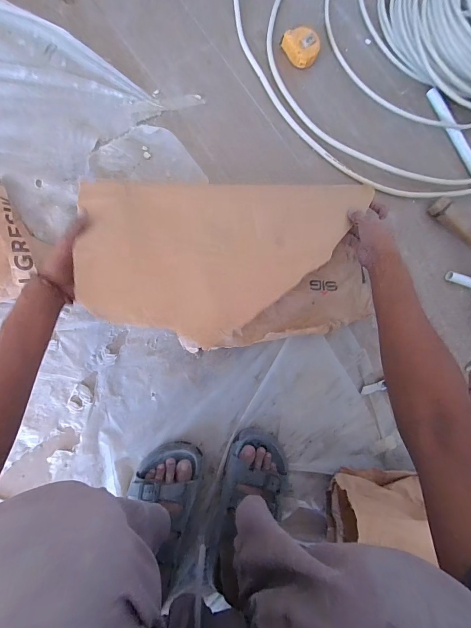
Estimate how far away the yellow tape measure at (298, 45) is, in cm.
59.8
